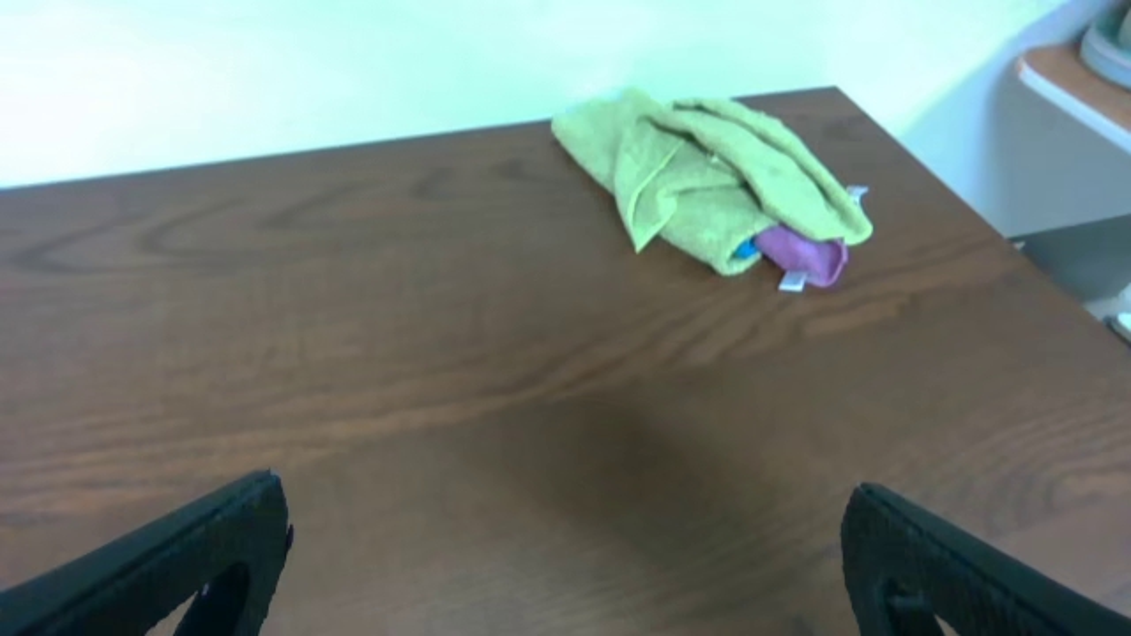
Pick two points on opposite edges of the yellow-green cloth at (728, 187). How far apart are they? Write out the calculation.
Actual size ≈ 31.6 cm
Endpoints: (559, 139), (870, 228)
Apparent size = √((870 − 559)² + (228 − 139)²) = 323 px
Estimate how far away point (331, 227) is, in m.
0.522
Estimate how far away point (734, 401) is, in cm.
42.9
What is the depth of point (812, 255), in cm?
48.8
